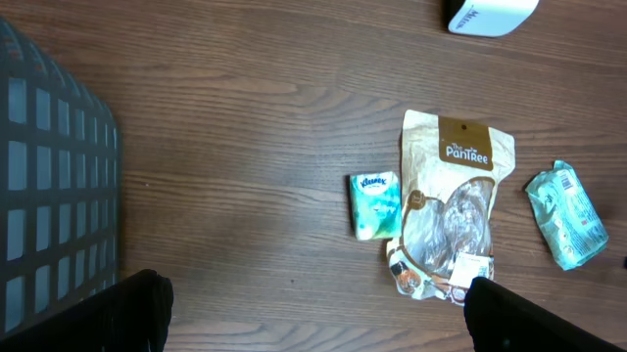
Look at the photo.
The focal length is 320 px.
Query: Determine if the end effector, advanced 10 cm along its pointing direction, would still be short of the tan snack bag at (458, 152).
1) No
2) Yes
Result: 2
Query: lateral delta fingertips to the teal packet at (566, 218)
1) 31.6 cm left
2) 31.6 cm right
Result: 2
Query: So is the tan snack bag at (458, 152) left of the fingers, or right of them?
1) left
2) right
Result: 2
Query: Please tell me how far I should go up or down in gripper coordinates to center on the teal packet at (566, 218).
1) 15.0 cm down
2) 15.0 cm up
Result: 1
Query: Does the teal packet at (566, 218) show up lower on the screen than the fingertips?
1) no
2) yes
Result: 1
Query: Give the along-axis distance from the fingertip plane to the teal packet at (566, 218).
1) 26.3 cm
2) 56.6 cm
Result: 1
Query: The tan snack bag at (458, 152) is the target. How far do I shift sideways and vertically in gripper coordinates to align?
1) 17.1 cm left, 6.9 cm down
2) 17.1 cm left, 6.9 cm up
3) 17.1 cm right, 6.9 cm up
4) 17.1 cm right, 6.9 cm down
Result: 4
